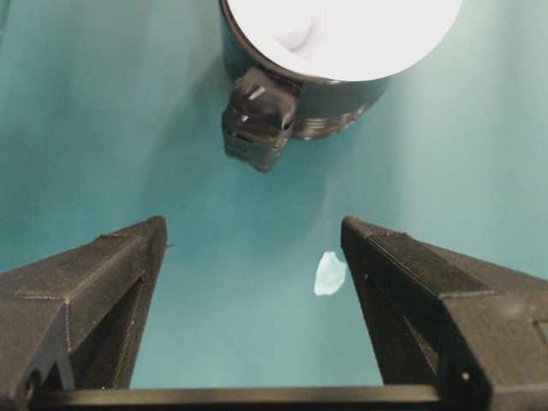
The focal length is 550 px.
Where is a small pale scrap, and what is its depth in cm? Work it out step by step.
Pixel: (330, 273)
Edge pixels: (328, 295), (333, 251)
Apparent size = √((333 - 328)² + (295 - 251)²) = 44 px
Real size ≈ 1.9 cm
Distance from the camera = focal length · real size / apparent size = 550 · 1.9 / 44 = 23.8 cm
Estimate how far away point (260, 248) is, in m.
0.233
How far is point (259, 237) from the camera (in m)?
0.234
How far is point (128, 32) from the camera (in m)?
0.254
